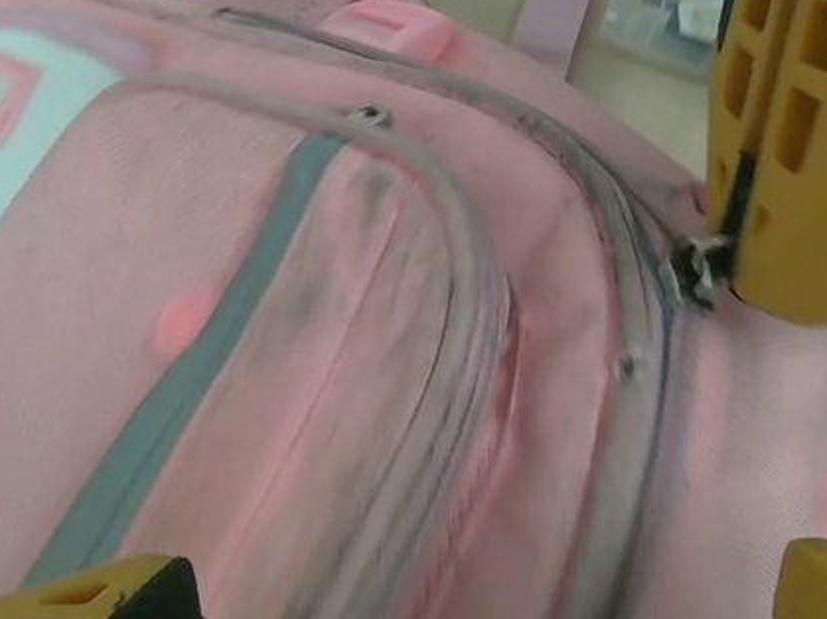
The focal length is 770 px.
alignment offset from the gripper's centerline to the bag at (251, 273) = left by 4.3cm, up by 1.1cm
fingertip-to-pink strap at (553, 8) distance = 28.8cm
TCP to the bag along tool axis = 6.6cm
